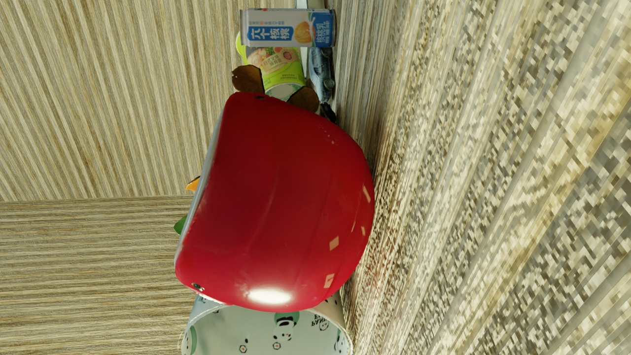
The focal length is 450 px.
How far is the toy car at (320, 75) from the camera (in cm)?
68.3
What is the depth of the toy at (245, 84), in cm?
57.3
